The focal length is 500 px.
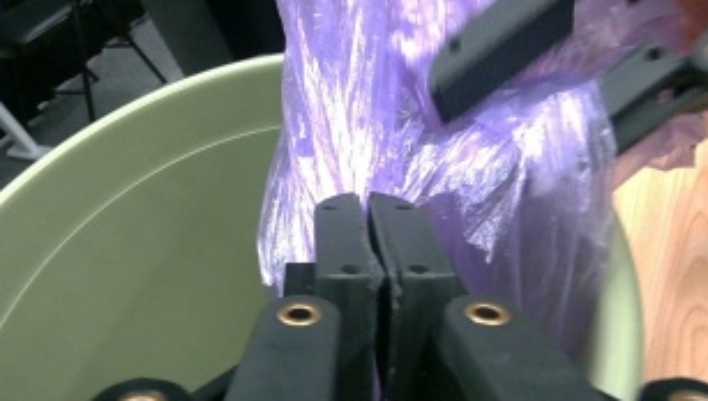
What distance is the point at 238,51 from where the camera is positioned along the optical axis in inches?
59.31

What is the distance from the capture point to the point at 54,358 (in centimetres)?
19.3

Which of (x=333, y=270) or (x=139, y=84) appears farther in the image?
(x=139, y=84)

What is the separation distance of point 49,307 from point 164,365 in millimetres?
67

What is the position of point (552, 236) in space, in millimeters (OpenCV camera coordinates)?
(41, 8, 106)

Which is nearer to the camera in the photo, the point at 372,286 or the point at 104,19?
the point at 372,286

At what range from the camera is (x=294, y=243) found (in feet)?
0.445

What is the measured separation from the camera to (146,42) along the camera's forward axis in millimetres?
2207

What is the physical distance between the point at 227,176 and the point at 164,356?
9.6cm

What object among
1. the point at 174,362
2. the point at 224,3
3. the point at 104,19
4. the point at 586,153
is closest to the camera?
the point at 586,153

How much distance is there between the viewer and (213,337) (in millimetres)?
262

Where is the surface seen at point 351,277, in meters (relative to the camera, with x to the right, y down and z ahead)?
(0.000, 0.012, 0.080)

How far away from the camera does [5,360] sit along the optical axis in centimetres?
17.5

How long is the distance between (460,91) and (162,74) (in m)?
2.094

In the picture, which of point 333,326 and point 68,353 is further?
point 68,353

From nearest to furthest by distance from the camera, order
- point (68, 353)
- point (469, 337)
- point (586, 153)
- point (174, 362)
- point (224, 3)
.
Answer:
point (469, 337) < point (586, 153) < point (68, 353) < point (174, 362) < point (224, 3)

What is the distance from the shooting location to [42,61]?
193.2cm

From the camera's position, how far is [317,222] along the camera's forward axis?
0.319 feet

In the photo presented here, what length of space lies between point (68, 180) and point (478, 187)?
0.172 meters

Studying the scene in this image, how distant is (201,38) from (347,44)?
1.406 m

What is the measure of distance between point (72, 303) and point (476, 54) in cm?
19.0

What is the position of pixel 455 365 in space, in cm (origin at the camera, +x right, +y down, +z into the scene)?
(1.4, 2.3, 7.0)

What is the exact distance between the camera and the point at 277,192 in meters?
0.149
